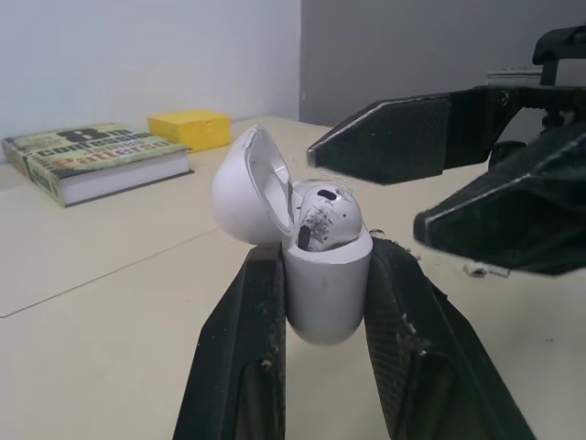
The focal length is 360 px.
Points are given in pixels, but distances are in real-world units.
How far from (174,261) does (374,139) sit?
22.5cm

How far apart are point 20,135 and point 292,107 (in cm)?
55.2

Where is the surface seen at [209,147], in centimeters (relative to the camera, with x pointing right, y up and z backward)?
(-13.8, 11.9, -58.0)

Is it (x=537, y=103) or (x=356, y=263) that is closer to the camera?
(x=356, y=263)

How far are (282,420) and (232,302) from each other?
0.078 feet

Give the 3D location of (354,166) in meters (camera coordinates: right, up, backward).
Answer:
(0.019, 0.017, -0.112)

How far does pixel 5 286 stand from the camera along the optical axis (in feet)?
0.854

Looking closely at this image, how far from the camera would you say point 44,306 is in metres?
0.240

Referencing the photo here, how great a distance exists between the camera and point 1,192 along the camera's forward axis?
418mm

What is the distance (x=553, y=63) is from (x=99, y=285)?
0.289 metres

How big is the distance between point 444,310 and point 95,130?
1.986 ft

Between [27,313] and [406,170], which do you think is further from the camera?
[27,313]

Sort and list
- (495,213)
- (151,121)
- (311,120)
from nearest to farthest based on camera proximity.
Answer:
(495,213) < (151,121) < (311,120)

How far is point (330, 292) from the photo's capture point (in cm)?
7.6

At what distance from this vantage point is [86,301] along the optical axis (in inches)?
9.70

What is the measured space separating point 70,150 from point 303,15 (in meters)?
0.590

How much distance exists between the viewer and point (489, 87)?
0.119 m

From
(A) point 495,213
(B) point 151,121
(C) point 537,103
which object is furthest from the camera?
(B) point 151,121

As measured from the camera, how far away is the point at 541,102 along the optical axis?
0.113 m

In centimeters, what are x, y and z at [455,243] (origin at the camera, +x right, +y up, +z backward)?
(3.3, -0.5, -7.5)

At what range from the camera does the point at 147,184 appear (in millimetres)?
442

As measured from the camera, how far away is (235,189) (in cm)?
7.4
